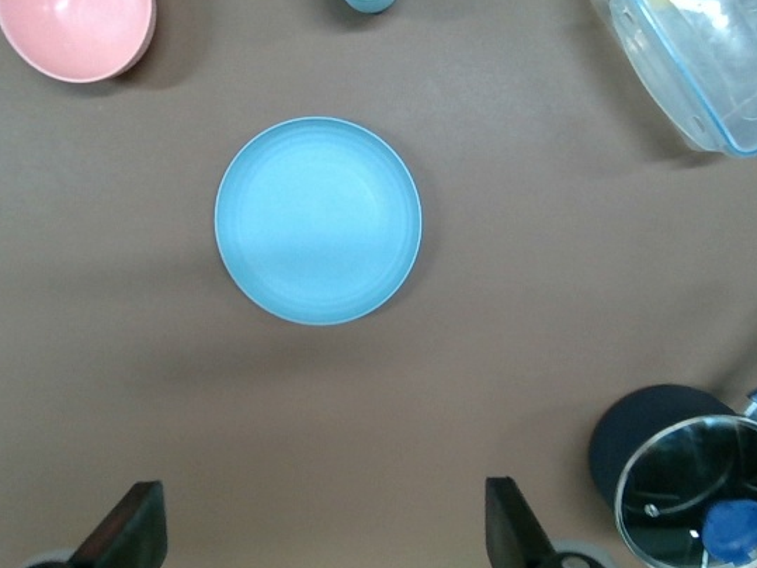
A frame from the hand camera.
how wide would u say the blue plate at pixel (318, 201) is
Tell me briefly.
My estimate is 20.0 cm.
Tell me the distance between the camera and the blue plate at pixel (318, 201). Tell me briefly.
The depth is 53.4 cm.
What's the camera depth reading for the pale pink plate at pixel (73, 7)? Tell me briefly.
49.3 cm from the camera.
